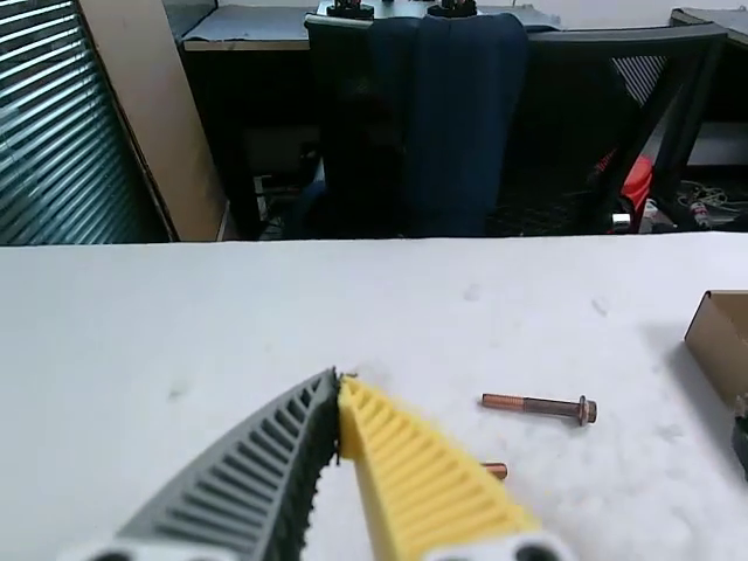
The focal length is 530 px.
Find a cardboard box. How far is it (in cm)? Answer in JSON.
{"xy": [718, 332], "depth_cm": 36.9}
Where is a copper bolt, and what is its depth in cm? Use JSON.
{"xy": [582, 411], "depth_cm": 33.9}
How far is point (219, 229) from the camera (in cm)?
142.9
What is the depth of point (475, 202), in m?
0.568
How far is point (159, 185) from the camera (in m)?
1.069
